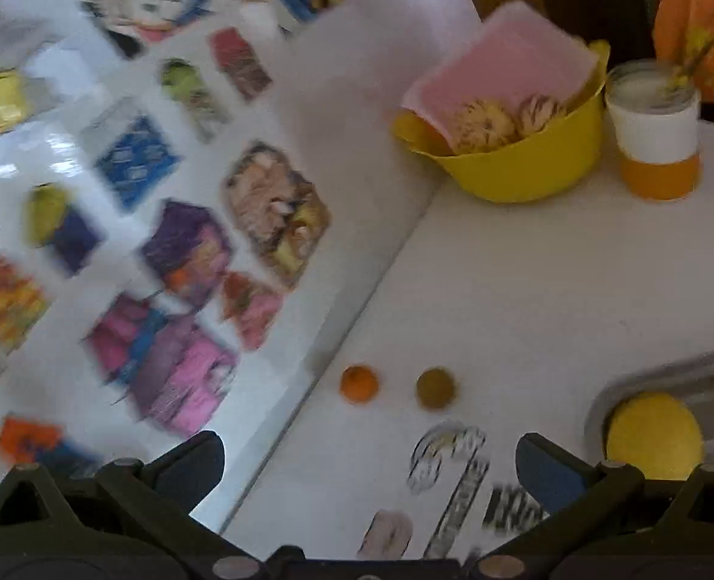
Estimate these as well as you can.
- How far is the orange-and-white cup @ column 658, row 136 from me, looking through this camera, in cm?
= 28.1
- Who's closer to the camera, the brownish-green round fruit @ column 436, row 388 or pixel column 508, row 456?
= pixel column 508, row 456
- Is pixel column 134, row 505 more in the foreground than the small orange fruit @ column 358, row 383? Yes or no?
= yes
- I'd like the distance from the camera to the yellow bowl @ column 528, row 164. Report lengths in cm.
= 33.8
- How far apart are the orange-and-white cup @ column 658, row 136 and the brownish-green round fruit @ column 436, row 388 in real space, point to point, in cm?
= 26.3
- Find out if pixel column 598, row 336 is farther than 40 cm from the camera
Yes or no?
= no
